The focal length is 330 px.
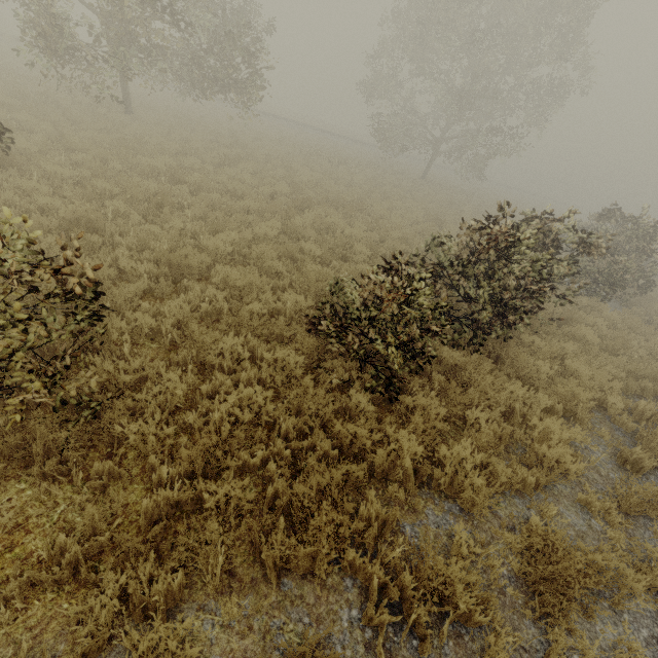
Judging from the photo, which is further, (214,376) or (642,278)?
(642,278)

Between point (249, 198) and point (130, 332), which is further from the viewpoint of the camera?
point (249, 198)

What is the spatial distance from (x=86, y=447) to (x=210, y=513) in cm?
157

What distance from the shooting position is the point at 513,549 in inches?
151

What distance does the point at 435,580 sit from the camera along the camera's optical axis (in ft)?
10.2

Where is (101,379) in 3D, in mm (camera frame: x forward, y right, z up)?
(3215, -2225, -497)

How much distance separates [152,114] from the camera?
1891 centimetres

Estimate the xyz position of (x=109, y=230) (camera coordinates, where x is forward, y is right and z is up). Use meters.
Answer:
(6.95, -4.64, 2.07)

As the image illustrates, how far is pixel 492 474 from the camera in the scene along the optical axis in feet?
14.5

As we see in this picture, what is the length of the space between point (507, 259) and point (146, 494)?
6.47 m

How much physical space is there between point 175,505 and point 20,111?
50.4ft

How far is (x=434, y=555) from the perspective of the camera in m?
3.37

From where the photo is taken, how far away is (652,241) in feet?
46.4

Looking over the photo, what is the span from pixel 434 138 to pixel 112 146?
24.6 m

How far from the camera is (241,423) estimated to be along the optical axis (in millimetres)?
4445

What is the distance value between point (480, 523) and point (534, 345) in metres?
5.56

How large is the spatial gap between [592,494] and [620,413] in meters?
3.52

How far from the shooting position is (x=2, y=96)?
1191 centimetres

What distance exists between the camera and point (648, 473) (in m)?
5.71

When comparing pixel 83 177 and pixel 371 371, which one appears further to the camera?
pixel 83 177

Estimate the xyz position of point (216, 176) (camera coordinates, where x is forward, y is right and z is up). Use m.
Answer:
(12.32, -4.22, 5.72)

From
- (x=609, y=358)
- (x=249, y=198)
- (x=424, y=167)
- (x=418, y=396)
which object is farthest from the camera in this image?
(x=424, y=167)

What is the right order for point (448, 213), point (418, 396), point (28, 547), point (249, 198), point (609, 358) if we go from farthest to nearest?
point (448, 213), point (249, 198), point (609, 358), point (418, 396), point (28, 547)
